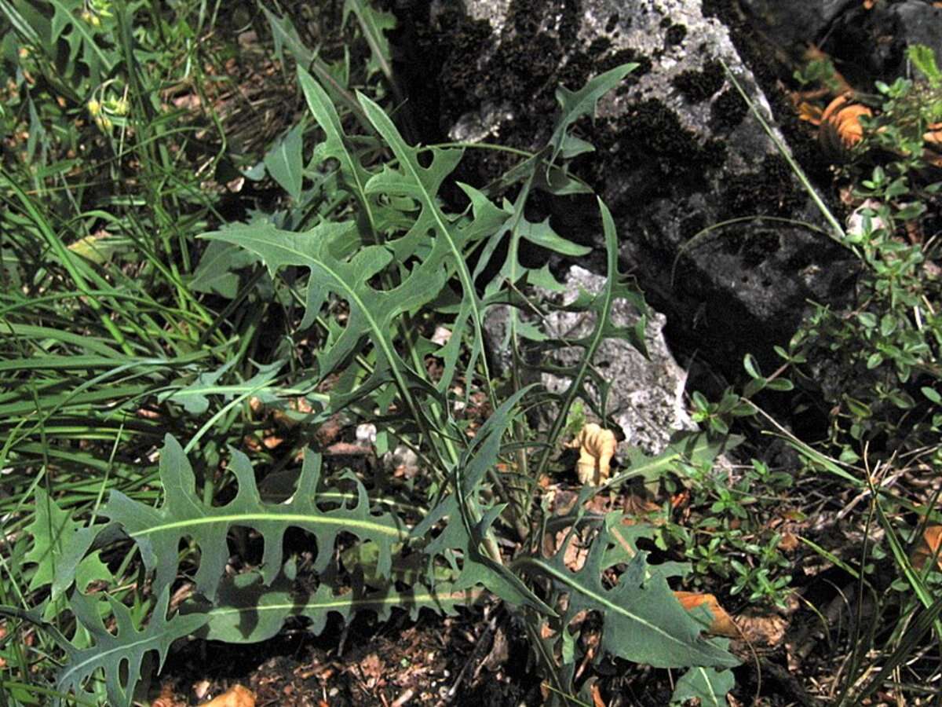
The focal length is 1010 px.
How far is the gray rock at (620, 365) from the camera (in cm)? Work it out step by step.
Opposite edges: (549, 313), (697, 429)
Physical size ≈ 9.3 cm
Size in pixels = √((697 - 549)² + (429 - 313)²) = 188 px
Distance = focal length × physical size / size in pixels = 1010 × 9.3 / 188 = 50.0 cm
